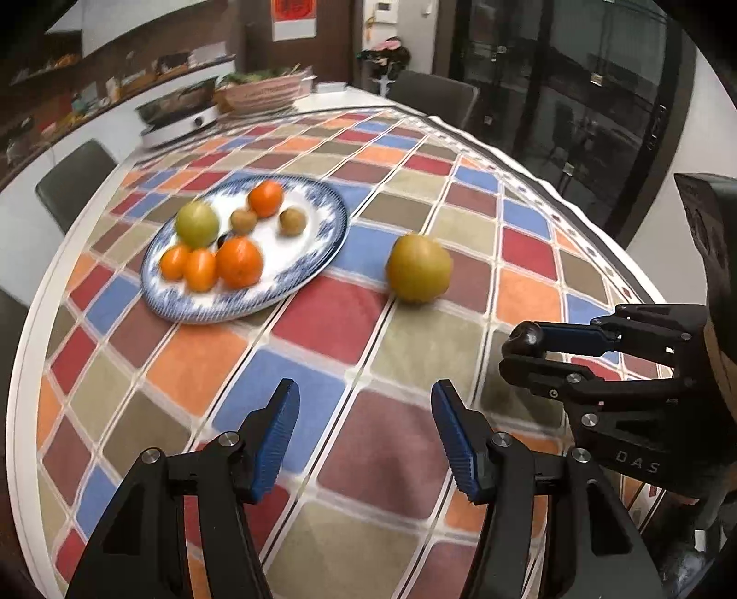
| distance the dark plum located at (525, 335) to the blue-rimmed white plate located at (318, 258) | 6.3 inches. |
| true width of the large yellow-green pear | 1.8 inches. |
| 3D dist the electric cooker located at (180, 118) to the green apple located at (197, 225) | 23.7 inches. |
